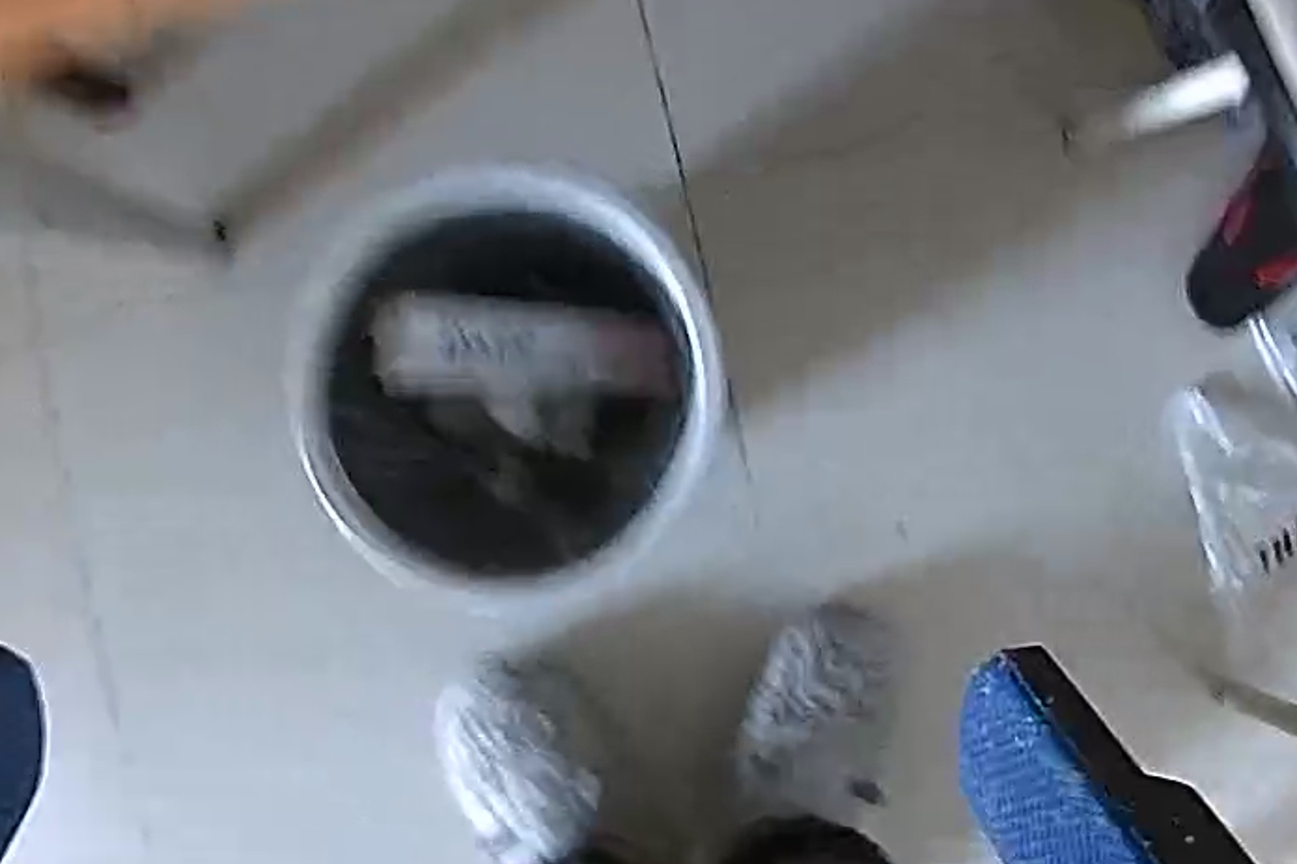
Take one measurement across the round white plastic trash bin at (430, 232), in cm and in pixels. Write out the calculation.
Actual size ≈ 24.9 cm
Edges: (508, 167), (508, 603)
Size in the image = 603 − 167 = 436 px
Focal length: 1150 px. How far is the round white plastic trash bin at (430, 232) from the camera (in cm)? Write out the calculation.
Depth = focal length × actual size / size in the image = 1150 × 24.9 / 436 = 65.7 cm
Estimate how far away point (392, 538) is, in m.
0.664
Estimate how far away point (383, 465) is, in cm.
71.2
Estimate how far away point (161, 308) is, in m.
0.982
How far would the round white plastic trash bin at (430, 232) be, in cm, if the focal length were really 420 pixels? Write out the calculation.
Depth = focal length × actual size / size in the image = 420 × 24.9 / 436 = 24.0 cm
